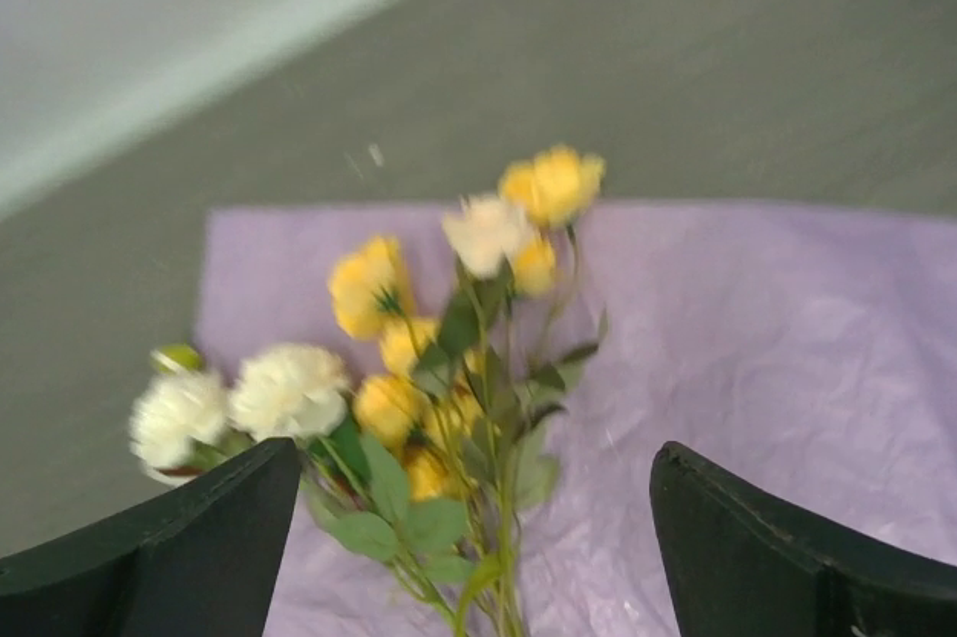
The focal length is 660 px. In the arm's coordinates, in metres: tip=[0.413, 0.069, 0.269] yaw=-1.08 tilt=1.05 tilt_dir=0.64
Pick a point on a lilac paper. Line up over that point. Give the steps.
Lilac paper: at (879, 356)
Where the gripper would land: (586, 470)
Error right in the picture ≈ 0.157 m
Error up in the picture ≈ 0.057 m
Picture right, in the arm's axes = (cos(yaw), sin(yaw)) = (cos(-1.08), sin(-1.08)) = (0.471, -0.882)
Picture up, in the arm's axes = (-sin(yaw), cos(yaw)) = (0.882, 0.471)
Move = error right · picture right + error up · picture up = 0.157 · (0.471, -0.882) + 0.057 · (0.882, 0.471) = (0.124, -0.112) m
New position = tip + move = (0.413, 0.069) + (0.124, -0.112) = (0.537, -0.043) m
Length of the move = √(0.124² + (-0.112)²) = 0.167 m
Lined up already (within 0.02 m)? 0.167 ≥ 0.02, so no
